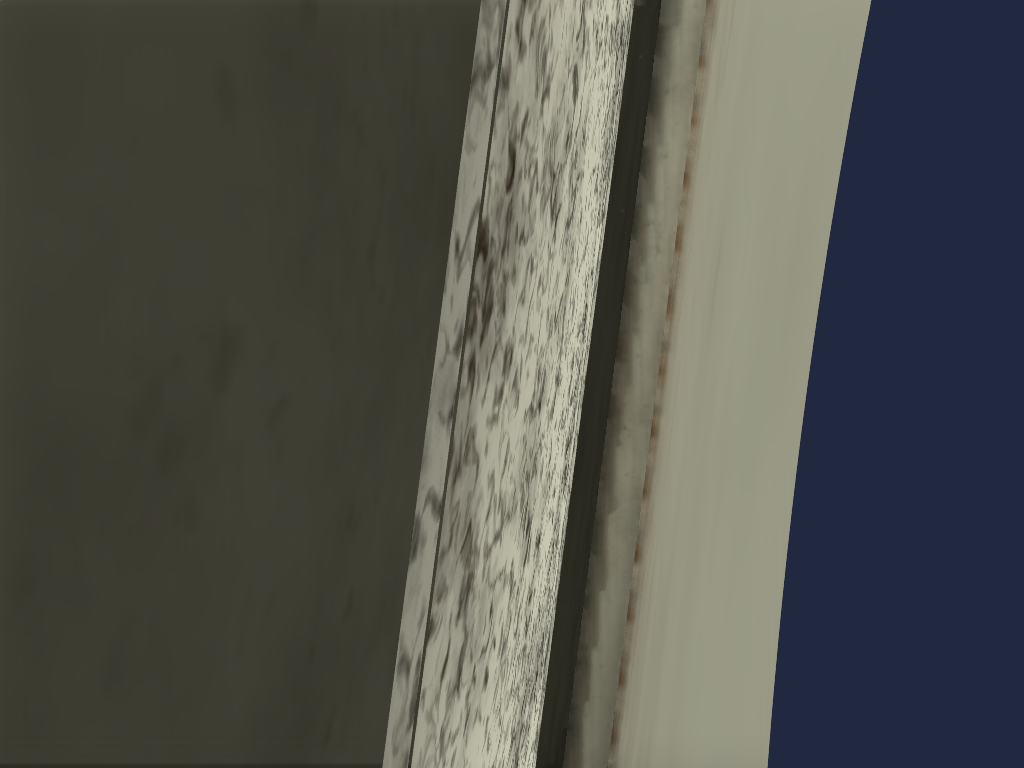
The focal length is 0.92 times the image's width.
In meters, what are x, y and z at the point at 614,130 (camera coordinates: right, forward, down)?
(0.137, 1.265, -0.339)

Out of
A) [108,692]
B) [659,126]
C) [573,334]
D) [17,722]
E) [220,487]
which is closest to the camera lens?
[17,722]

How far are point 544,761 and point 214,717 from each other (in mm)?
1373

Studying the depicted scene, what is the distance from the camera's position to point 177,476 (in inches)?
7.90

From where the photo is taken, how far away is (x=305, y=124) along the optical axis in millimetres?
244

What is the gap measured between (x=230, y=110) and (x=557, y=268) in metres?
0.633

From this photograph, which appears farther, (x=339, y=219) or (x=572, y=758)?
(x=572, y=758)

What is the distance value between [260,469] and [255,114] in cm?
8.8

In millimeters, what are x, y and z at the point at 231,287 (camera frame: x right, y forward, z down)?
(-64, 214, -22)

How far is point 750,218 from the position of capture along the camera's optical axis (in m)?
0.040

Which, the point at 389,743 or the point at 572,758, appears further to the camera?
the point at 572,758

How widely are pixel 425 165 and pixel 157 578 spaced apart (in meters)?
0.210

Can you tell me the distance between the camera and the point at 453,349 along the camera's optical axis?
45.3 centimetres

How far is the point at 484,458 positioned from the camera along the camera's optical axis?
57.9 cm

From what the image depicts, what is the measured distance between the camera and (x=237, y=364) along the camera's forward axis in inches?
8.75

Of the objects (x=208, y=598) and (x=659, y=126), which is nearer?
(x=208, y=598)

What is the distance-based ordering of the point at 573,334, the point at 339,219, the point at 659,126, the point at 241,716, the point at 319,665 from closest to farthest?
the point at 241,716, the point at 339,219, the point at 319,665, the point at 573,334, the point at 659,126

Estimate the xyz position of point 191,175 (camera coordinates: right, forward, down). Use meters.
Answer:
(-0.065, 0.190, -0.042)

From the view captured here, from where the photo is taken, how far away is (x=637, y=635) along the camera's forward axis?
201 mm

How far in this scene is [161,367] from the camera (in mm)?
188

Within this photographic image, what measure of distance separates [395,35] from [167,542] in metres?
0.184

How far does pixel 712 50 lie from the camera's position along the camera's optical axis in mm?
211
